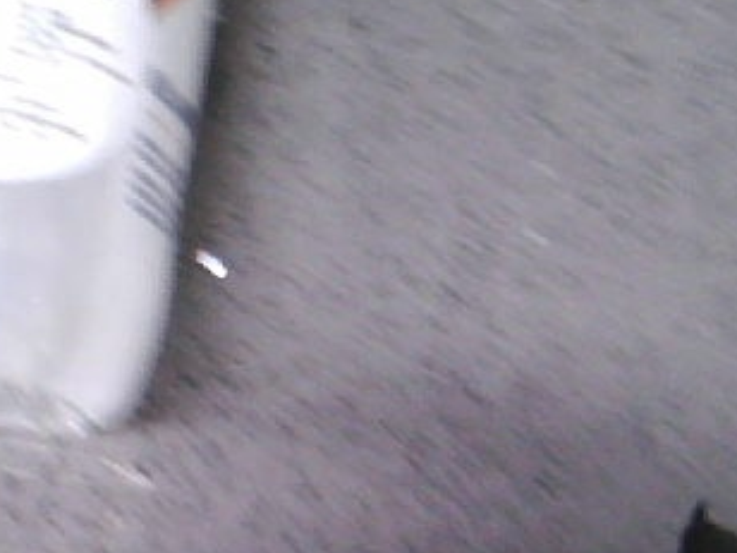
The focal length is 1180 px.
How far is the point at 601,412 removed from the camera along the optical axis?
28.9 centimetres

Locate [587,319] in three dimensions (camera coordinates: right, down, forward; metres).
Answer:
(0.053, 0.011, 0.296)

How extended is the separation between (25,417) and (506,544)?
11.4 cm

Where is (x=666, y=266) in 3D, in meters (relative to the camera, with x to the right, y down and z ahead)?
(0.073, -0.002, 0.302)

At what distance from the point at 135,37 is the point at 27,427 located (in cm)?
9.3

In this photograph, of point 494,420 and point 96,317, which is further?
point 494,420

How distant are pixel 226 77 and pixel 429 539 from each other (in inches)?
5.18

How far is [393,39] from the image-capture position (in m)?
0.320

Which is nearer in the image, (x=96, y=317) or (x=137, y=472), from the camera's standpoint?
(x=96, y=317)

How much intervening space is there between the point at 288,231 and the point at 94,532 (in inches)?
3.51

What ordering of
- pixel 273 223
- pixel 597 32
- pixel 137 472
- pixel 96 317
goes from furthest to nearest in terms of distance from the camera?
1. pixel 597 32
2. pixel 273 223
3. pixel 137 472
4. pixel 96 317

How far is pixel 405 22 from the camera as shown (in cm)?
32.3

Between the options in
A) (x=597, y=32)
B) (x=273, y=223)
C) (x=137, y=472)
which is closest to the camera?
(x=137, y=472)

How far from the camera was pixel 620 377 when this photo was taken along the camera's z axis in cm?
29.2

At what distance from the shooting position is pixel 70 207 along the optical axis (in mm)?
234

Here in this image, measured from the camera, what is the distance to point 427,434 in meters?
0.284

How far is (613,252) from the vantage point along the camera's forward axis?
303 millimetres

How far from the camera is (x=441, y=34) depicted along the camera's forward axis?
0.322 meters

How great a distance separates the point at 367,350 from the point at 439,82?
77 mm

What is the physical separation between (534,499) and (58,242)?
127 mm

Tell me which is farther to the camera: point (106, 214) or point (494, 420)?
point (494, 420)

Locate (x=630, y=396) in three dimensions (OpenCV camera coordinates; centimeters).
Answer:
(6.2, 2.9, 29.0)

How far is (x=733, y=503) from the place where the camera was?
283 millimetres
